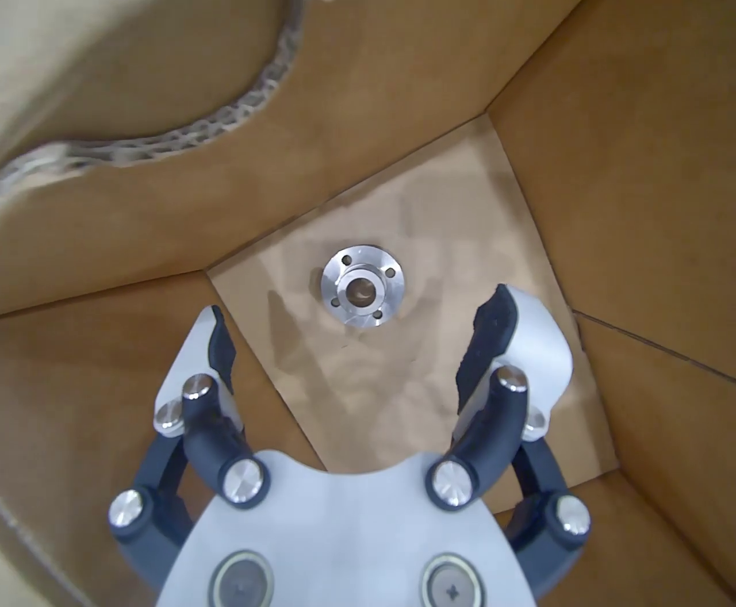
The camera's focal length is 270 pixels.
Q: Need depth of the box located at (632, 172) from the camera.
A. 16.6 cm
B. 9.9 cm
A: B
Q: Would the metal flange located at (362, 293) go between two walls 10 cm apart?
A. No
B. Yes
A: B
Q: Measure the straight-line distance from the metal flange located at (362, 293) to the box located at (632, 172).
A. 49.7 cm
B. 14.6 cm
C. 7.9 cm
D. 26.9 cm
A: B
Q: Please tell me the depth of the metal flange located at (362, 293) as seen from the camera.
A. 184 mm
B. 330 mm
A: A
